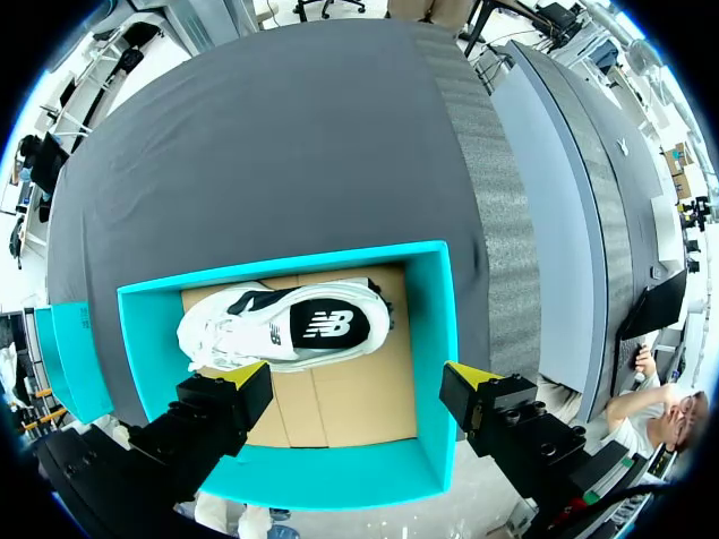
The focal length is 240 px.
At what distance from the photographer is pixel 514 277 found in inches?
13.36

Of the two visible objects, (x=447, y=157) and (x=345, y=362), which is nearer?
(x=345, y=362)

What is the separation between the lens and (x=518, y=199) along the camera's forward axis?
34.7 centimetres

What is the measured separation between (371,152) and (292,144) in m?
0.126

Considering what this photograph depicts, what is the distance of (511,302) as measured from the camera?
13.35 inches

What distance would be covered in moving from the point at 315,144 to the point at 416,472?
0.502 meters

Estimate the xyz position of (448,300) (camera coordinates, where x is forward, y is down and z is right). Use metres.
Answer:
(0.191, 0.026, 0.075)

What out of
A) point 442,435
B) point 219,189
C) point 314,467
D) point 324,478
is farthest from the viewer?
point 219,189

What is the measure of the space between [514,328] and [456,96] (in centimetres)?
44.8

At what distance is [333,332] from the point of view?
26.8 centimetres

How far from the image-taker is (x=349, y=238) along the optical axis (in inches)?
12.97

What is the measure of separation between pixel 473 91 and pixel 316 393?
63.8cm

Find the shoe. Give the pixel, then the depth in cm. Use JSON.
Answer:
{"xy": [287, 326], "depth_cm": 21.8}

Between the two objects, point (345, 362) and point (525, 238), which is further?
point (525, 238)

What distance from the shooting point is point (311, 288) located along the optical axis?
23.4cm

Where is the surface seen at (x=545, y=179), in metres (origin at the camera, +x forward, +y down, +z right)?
(0.542, -0.286, 0.581)

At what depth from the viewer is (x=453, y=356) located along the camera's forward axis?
189 mm

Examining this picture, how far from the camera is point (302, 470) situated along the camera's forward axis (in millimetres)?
250
